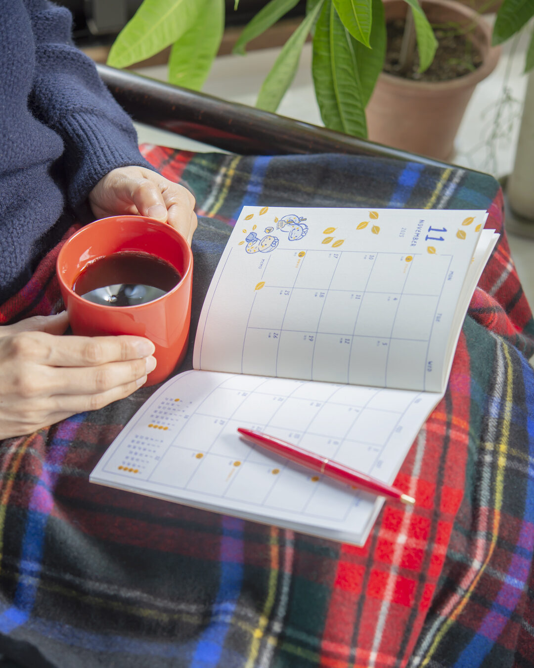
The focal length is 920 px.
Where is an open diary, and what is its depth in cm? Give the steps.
Location: (310, 363)
Edge pixels: (173, 500), (457, 213)
Size in pixels = √((457 − 173)² + (500 − 213)²) = 404 px
Physical size ≈ 28.3 cm
Distance from the camera = focal length × physical size / size in pixels = 920 × 28.3 / 404 = 64.4 cm
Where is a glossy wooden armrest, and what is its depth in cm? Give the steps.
Location: (233, 121)
Edge pixels: (102, 78), (446, 166)
Size in pixels = √((446 − 102)² + (166 − 78)²) = 355 px
Physical size ≈ 34.6 cm
Distance from the camera = focal length × physical size / size in pixels = 920 × 34.6 / 355 = 89.7 cm
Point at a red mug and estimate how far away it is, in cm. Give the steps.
Location: (137, 316)
Edge pixels: (89, 223), (180, 362)
Size in pixels = √((180 − 89)² + (362 − 223)²) = 166 px
Physical size ≈ 11.7 cm
Distance from the camera = focal length × physical size / size in pixels = 920 × 11.7 / 166 = 64.8 cm
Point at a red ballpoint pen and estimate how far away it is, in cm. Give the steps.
Location: (324, 465)
Edge pixels: (238, 429), (414, 503)
Size in pixels = √((414 − 238)² + (503 − 429)²) = 191 px
Physical size ≈ 12.0 cm
Distance from the camera = focal length × physical size / size in pixels = 920 × 12.0 / 191 = 57.8 cm
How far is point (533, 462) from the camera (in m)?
0.673
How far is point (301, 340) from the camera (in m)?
0.658
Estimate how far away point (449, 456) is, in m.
0.636
